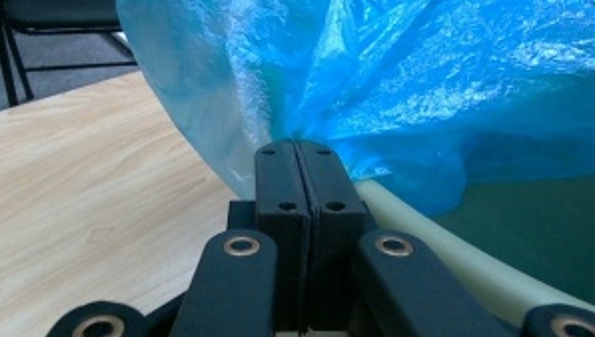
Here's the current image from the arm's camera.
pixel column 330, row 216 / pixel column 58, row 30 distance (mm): 1085
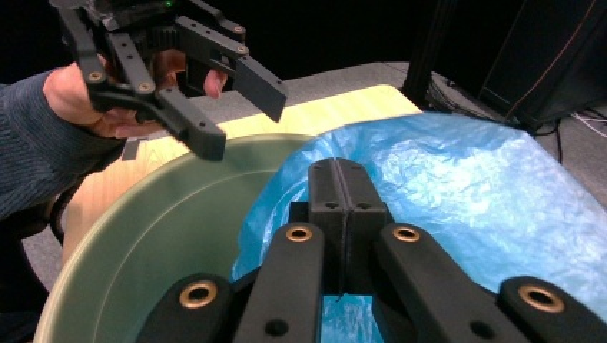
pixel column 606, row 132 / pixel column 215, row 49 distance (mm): 1998
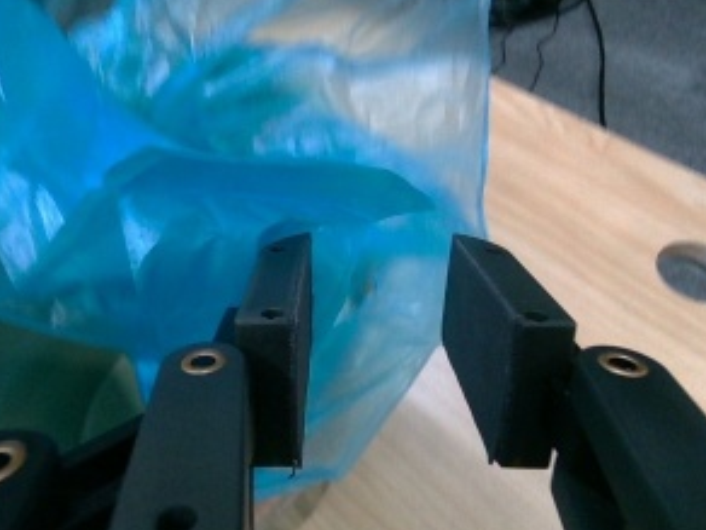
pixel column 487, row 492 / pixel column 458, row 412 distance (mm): 46
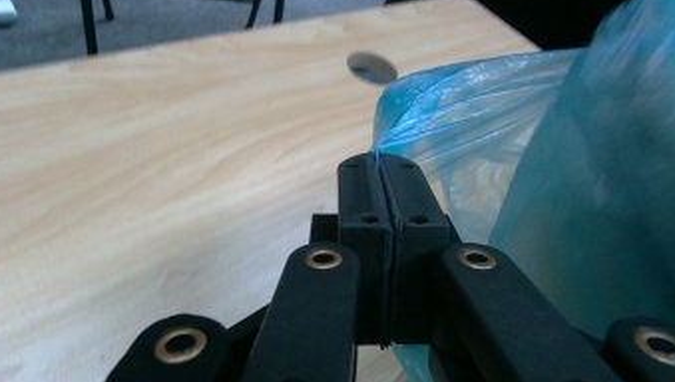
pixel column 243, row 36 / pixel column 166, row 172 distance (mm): 168
